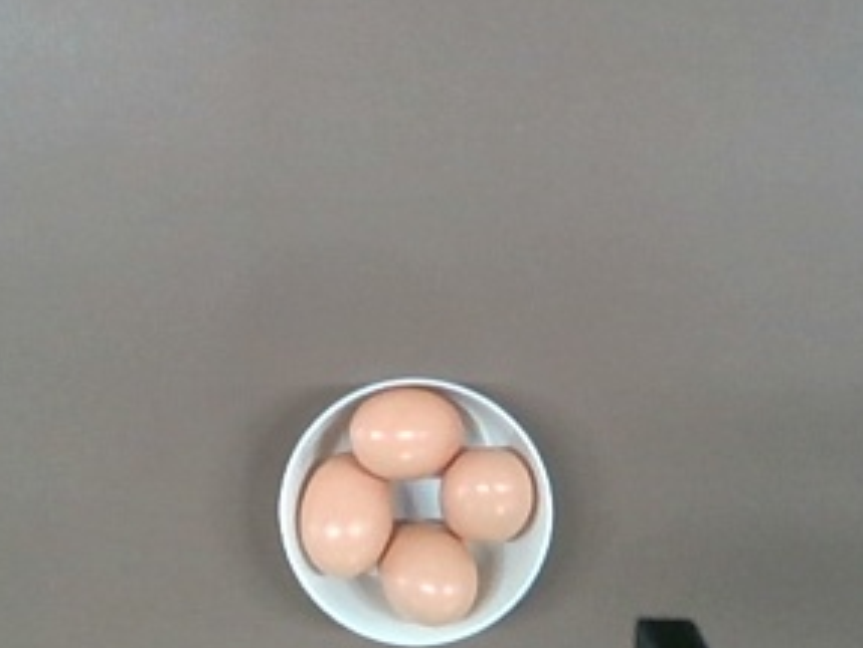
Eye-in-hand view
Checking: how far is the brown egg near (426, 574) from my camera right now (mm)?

~500 millimetres

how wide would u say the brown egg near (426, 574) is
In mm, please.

~42 millimetres

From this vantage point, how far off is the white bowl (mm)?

~517 millimetres

